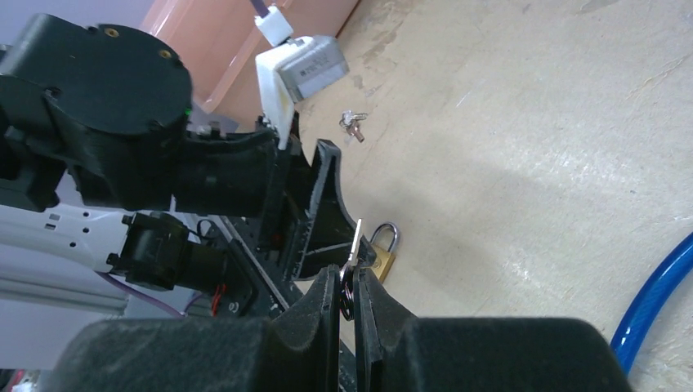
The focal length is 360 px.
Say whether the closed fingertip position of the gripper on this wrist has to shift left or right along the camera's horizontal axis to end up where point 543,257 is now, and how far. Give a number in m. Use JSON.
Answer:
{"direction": "right", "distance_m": 0.138}

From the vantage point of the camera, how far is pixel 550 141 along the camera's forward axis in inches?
10.98

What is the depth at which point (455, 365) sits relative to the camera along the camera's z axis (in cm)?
3.1

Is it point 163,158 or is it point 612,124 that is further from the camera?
point 612,124

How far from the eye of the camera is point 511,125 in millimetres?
306

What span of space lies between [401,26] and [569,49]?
0.757 ft

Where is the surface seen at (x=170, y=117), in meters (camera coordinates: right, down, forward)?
(-0.080, -0.037, 0.155)

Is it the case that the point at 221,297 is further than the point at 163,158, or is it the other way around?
the point at 221,297

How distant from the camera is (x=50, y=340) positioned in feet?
2.736

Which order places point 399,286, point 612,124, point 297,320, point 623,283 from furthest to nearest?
point 399,286, point 612,124, point 623,283, point 297,320

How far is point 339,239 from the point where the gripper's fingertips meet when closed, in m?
0.119

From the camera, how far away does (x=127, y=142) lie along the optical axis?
0.491 ft

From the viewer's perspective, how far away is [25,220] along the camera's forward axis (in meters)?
0.356

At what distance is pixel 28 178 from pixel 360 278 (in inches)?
7.64

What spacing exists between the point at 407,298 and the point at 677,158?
0.213 m

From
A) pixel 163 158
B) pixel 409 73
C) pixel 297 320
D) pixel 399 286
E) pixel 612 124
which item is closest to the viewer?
pixel 297 320

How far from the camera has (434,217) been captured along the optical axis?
324 mm

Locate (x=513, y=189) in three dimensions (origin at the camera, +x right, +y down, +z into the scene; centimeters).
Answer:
(12.9, -0.9, 28.4)

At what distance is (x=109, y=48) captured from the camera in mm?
151

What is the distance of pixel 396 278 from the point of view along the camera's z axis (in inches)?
12.82

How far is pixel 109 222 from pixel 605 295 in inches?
18.61

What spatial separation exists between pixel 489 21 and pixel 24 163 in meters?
0.402

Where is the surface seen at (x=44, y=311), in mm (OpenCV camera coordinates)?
(-683, 245, 776)

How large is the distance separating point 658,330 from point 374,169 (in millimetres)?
273

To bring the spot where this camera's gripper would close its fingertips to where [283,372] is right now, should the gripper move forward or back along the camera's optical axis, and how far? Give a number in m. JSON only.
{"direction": "back", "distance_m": 0.117}

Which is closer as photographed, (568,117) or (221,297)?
(568,117)

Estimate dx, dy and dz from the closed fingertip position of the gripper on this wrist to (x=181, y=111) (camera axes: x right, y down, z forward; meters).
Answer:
(-0.075, -0.066, 0.009)
